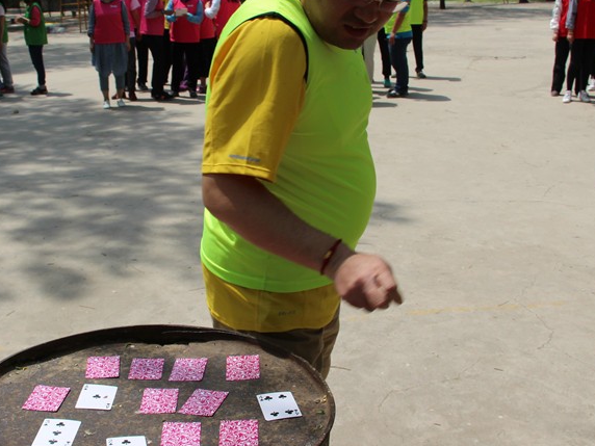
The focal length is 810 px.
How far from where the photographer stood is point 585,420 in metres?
3.48

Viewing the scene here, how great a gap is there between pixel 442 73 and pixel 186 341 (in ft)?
40.5

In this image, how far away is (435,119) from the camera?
32.1ft

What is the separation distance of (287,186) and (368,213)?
1.25ft

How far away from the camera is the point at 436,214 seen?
607 cm

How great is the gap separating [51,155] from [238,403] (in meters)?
6.77

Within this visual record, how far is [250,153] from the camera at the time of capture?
1.68 metres

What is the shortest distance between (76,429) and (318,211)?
0.79m

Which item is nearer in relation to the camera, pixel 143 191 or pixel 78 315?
pixel 78 315

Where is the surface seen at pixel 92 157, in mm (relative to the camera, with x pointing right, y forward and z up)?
(-2056, 8002, 656)

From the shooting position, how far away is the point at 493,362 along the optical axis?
394 centimetres

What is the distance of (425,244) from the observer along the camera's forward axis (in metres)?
5.45

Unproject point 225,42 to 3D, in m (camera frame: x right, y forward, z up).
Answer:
(-0.16, 1.75, 0.39)

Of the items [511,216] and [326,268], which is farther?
[511,216]

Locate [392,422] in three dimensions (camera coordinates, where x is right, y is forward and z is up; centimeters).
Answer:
(40, 344, -84)

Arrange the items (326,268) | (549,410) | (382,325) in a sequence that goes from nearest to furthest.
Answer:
(326,268) → (549,410) → (382,325)

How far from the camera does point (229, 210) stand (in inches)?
67.3

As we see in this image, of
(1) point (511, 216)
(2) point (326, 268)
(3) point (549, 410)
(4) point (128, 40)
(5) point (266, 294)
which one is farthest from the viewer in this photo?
(4) point (128, 40)

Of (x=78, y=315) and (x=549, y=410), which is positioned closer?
(x=549, y=410)

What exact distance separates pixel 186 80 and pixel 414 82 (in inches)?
140

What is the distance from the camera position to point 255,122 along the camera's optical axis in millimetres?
1686

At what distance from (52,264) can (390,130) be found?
196 inches

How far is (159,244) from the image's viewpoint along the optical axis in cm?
544
